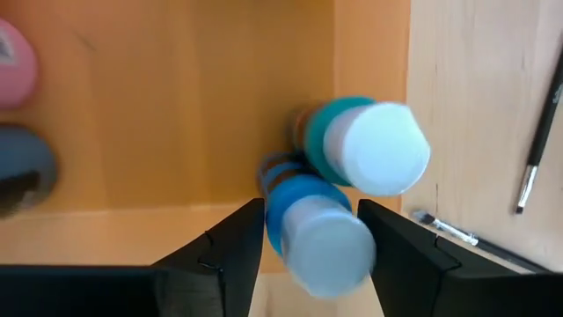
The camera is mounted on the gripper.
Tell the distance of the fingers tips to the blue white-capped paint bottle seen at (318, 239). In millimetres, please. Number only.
30
